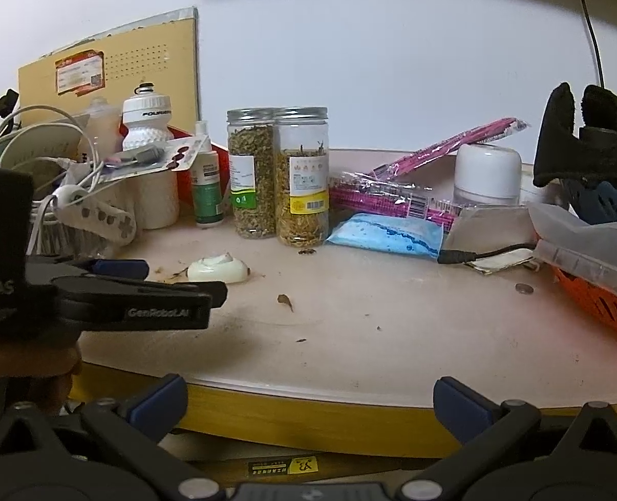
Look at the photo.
In the depth comparison of pixel (401, 382) and pixel (31, 359), the closer one is pixel (31, 359).
Of the pair pixel (47, 317) and pixel (76, 166), the one farther out is pixel (76, 166).
The real-world distance between pixel (47, 317) and pixel (376, 249) is approximately 31.1 centimeters.
Pixel (475, 139) appears at a camera distance of 43.4 centimeters.
The Euclidean distance from pixel (475, 139) to pixel (76, 166) measures 46.7 centimeters.
The scene depth at pixel (286, 131) is 38.2 centimeters.
The vector from pixel (286, 131) to pixel (31, 359) has a length of 31.3 centimeters.
The distance between the camera and pixel (376, 249) comes out to 39.1 centimeters.
